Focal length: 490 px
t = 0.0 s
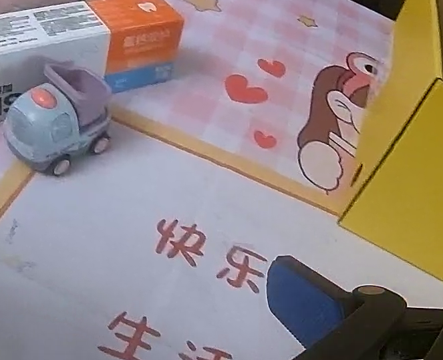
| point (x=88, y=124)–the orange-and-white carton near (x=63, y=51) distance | 4.7 centimetres |
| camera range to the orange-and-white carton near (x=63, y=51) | 27.4 centimetres |
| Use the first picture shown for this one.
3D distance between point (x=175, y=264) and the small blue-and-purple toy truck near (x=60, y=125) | 9.5 centimetres |
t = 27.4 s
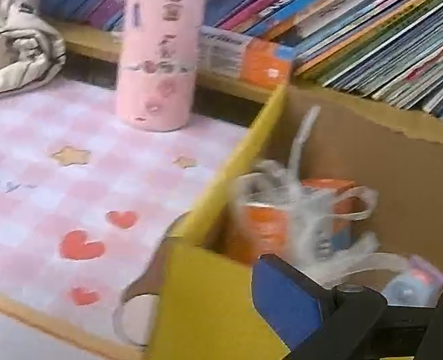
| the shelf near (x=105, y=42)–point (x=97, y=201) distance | 28.8 centimetres |
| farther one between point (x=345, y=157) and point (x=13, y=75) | point (x=13, y=75) |
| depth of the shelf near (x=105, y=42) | 62.0 centimetres |
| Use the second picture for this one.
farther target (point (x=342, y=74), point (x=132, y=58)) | point (x=342, y=74) |
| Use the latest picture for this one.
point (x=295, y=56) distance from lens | 60.4 centimetres |
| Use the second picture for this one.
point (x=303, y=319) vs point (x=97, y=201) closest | point (x=303, y=319) |
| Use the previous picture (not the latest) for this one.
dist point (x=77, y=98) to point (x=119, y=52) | 6.4 centimetres |
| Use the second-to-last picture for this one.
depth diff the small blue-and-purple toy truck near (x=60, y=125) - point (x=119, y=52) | -5.0 centimetres |
